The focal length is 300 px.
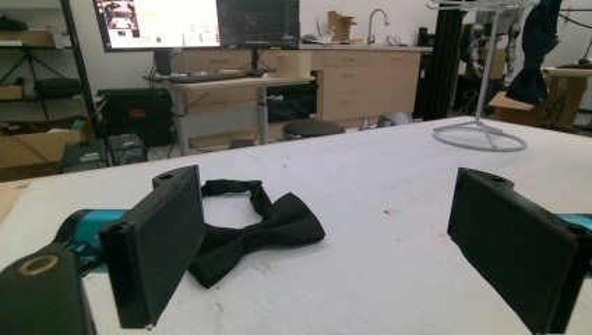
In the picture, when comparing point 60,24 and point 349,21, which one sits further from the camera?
point 349,21

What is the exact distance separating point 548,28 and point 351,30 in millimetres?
3227

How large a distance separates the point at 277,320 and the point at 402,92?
3.60 m

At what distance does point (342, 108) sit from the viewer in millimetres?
3178

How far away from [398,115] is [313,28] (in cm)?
133.9

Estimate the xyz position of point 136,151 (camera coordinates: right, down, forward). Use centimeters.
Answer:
(-82.0, -8.1, 154.6)

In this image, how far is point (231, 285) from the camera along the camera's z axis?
189 millimetres

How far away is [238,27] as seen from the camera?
71.60 inches

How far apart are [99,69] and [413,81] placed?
3.14m

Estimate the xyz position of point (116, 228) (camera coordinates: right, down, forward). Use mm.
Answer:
(-36, 12, 60)

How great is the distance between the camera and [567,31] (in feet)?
10.30

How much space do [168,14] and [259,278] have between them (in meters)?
1.68

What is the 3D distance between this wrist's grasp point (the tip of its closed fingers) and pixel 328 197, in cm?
19.4

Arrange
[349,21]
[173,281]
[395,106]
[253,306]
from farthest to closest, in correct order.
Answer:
[395,106] > [349,21] > [253,306] > [173,281]

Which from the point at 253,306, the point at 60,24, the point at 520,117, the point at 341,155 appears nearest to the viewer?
the point at 253,306

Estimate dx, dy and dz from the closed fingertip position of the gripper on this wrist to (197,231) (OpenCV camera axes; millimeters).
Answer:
(-39, 12, -22)

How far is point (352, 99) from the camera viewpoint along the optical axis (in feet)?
10.46

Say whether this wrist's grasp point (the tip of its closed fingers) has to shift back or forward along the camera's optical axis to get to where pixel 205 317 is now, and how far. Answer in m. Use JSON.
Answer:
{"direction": "forward", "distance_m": 0.053}

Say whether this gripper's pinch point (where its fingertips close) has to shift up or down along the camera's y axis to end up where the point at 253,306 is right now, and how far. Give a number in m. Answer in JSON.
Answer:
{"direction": "down", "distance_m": 0.073}

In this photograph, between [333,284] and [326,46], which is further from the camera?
[326,46]

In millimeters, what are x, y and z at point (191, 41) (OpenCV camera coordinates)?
(-565, -684, 1635)

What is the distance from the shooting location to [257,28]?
187.0 centimetres

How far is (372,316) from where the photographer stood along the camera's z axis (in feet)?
0.55

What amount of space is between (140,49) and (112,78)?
138.7cm

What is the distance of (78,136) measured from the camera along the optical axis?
6.762ft

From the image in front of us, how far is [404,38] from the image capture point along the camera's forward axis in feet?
11.76
